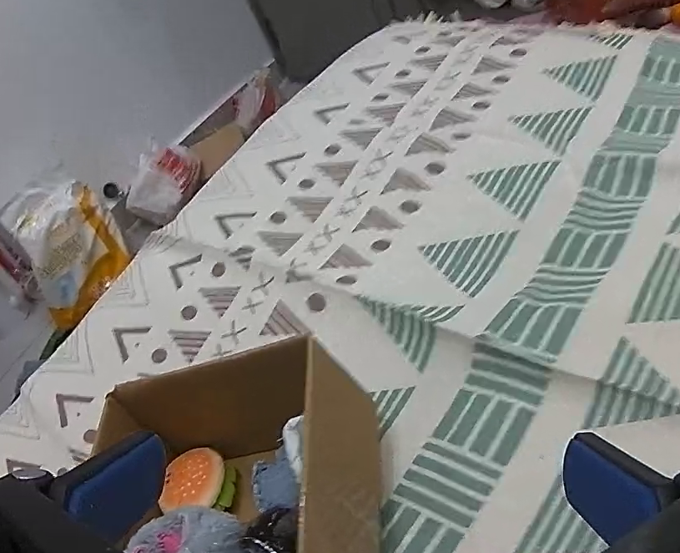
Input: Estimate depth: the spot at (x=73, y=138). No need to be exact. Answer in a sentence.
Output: In camera coordinates, the spot at (x=73, y=138) has a depth of 141 cm.
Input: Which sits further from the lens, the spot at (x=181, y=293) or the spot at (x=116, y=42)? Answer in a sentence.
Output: Between the spot at (x=116, y=42) and the spot at (x=181, y=293), the object deeper in the scene is the spot at (x=116, y=42).
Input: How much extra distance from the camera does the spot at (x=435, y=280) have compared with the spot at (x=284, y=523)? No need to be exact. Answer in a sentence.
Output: The difference in camera distance, the spot at (x=435, y=280) minus the spot at (x=284, y=523), is 14 cm.
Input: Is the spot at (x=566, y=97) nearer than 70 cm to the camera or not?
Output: yep
